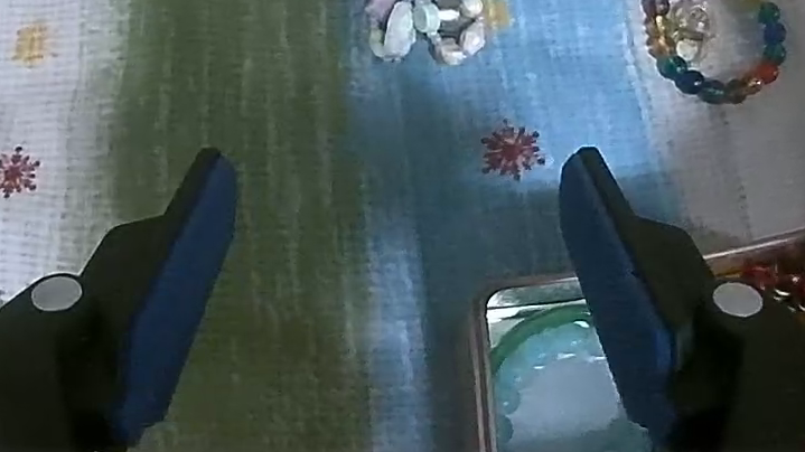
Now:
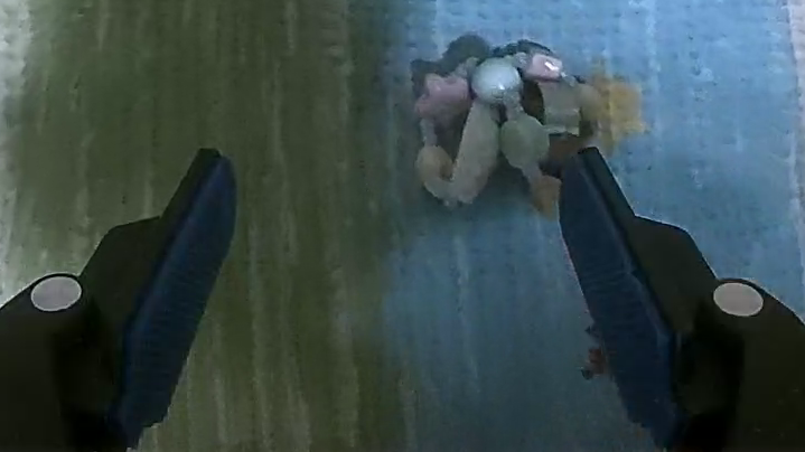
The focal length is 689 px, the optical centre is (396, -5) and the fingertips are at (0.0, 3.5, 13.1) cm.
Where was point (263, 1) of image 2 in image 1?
out of view
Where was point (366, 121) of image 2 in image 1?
[336, 22]
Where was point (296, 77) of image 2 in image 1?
[294, 3]
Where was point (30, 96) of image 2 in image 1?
[135, 19]
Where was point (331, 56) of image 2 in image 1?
out of view
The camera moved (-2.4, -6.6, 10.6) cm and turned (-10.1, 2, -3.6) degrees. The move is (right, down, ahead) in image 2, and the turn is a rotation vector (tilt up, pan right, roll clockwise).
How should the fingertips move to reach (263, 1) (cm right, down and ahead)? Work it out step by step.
In image 1: out of view, so can't triangulate
Depth by eye ~ 16.0 cm
Right of the camera = (x - centre x) * depth / focal length = (263 - 396) * 16.0 / 689 = -3.1 cm
Down from the camera = (y - centre y) * depth / focal length = (1 - (-5)) * 16.0 / 689 = 0.1 cm
From the fingertips = (right, down, depth) - fingertips = (-3.1, 0.1, 16.0) - (0.0, 3.5, 13.1) = (-3.1, -3.4, 2.9) cm
Between the fingers? no
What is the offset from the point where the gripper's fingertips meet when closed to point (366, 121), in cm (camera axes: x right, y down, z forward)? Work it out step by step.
In image 1: (336, 22)
Lens distortion: small
Corrected for the turn = (336, 22) rotated by (10.1, -2, 3.6) degrees = (313, -105)
Parallax in y = -105 - 121 = -226 px
Pixels from centre = -105 - (-5) = -100 px
Depth = (focal length * move down - pixels from centre * move ahead) / parallax = (689 * (-6.6) - (-100) * 10.6) / (-226) = (-4547.4 - (-1060)) / (-226) = -3487.4 / (-226) = 15.4 cm
Right of the camera = (x - centre x) * depth / focal length = (366 - 396) * 15.4 / 689 = -0.7 cm
Down from the camera = (y - centre y) * depth / focal length = (121 - (-5)) * 15.4 / 689 = 2.8 cm
From the fingertips = (right, down, depth) - fingertips = (-0.7, 2.8, 15.4) - (0.0, 3.5, 13.1) = (-0.7, -0.7, 2.3) cm
Between the fingers? no
